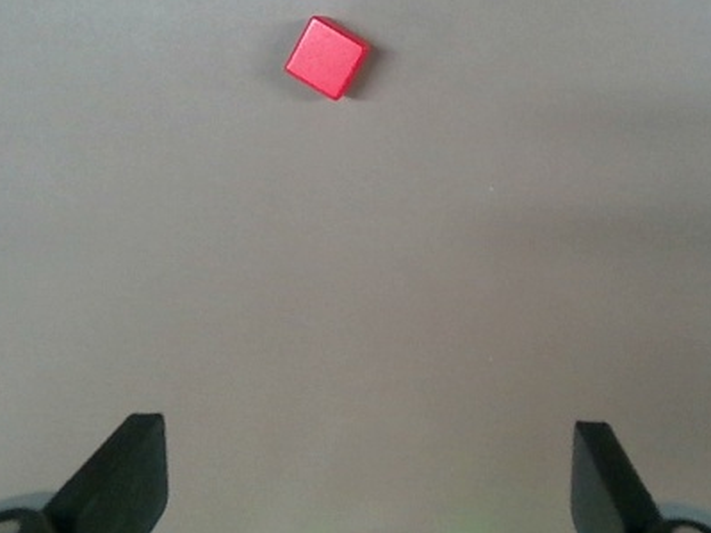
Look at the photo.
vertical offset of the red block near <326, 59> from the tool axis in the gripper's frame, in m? Shift 0.140 m up.
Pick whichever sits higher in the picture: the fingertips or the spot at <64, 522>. The fingertips are higher in the picture.
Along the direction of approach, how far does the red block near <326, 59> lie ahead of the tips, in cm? 39.0 cm.
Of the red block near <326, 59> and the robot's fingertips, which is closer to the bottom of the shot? The robot's fingertips are closer to the bottom edge than the red block near <326, 59>.
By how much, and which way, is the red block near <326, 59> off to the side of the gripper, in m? Looks like 0.058 m to the left.
